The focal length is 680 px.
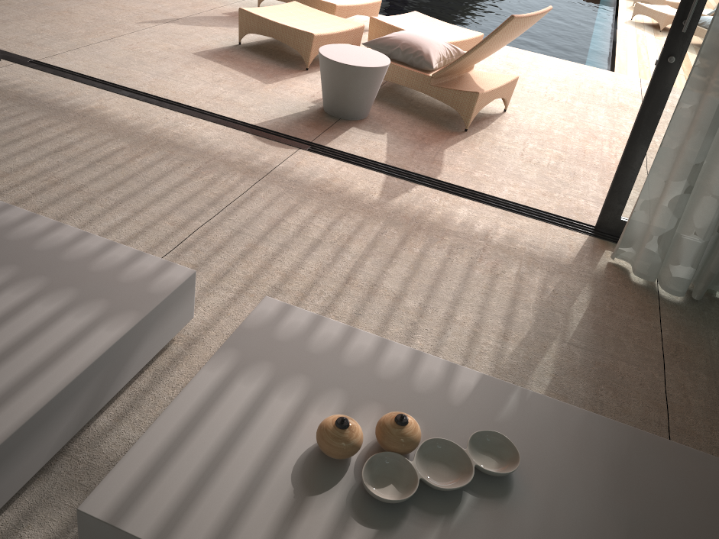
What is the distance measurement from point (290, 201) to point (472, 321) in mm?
1126

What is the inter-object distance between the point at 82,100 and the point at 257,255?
1.86 metres

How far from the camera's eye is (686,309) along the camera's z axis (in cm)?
306

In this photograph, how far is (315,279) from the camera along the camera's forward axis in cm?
279

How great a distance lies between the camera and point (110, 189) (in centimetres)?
313

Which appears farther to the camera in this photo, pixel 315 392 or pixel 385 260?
pixel 385 260

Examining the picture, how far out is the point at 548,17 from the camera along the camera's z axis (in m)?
10.2

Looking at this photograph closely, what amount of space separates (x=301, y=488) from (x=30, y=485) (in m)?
0.74

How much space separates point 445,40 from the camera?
548 centimetres

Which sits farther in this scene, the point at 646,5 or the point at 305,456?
the point at 646,5

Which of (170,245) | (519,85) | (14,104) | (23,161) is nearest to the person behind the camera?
(170,245)

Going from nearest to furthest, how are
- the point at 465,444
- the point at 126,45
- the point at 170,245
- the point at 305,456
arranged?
the point at 305,456, the point at 465,444, the point at 170,245, the point at 126,45

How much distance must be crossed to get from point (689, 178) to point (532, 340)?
1.04m

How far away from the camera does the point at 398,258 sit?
3.03 meters

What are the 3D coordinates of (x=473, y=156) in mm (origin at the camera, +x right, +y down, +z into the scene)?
(720, -717, 4219)

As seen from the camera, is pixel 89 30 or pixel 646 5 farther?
pixel 646 5

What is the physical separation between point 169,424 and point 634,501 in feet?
3.92

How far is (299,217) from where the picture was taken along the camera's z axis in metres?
3.19

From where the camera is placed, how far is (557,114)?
17.1 ft

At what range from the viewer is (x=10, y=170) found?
3.13m

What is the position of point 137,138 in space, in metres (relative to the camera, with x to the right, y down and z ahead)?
(-1.20, -0.71, 3.62)

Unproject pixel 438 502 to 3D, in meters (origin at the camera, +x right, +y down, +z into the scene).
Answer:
(0.19, 0.56, 1.67)

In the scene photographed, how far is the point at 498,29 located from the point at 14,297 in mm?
3254
